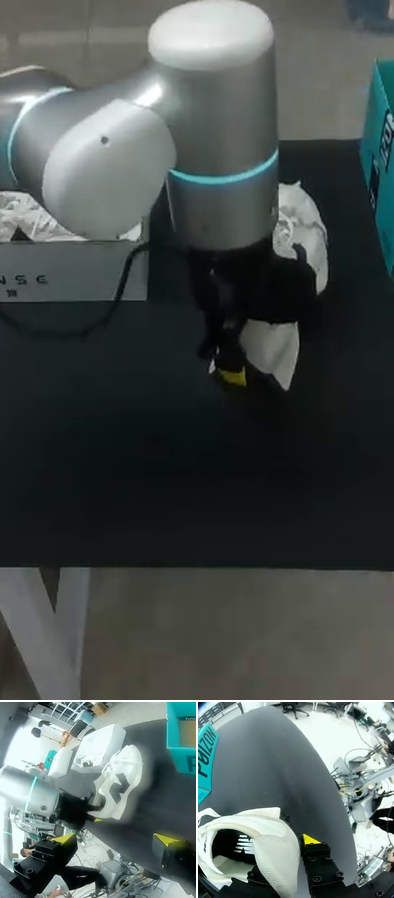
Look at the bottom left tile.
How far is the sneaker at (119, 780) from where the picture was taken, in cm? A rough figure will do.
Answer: It's roughly 33cm from the lens.
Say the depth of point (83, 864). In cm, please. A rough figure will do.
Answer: 189cm from the camera.
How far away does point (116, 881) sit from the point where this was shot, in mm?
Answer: About 954mm.
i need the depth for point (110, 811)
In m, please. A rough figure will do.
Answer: Maybe 0.36m.
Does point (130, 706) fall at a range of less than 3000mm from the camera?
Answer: Yes
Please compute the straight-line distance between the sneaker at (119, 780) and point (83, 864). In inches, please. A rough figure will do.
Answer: That's roughly 84in.
